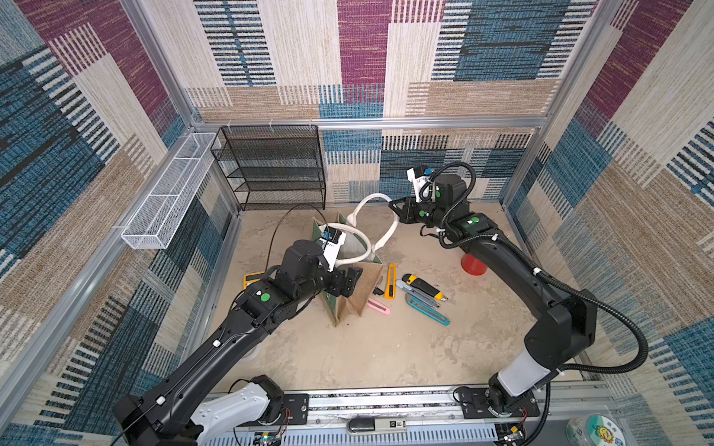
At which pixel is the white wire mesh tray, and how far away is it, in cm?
(199, 149), 93.7 cm
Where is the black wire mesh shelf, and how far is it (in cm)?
(265, 167), 111.4 cm
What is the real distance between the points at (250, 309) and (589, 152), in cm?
97.3
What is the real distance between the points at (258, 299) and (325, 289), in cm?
16.1
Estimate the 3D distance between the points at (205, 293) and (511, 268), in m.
1.00
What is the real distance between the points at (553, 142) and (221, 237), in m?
1.29
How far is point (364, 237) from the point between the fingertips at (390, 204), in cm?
12.0
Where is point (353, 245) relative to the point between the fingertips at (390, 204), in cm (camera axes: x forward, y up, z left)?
7.0, -12.1, 10.5
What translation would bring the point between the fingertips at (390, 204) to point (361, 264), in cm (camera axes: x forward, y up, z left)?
-4.3, -16.5, 8.2
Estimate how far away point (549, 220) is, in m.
1.00
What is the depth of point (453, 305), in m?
0.94
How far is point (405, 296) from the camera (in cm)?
95.3
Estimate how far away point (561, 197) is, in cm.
93.0
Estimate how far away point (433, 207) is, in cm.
67.7
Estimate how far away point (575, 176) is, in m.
0.86
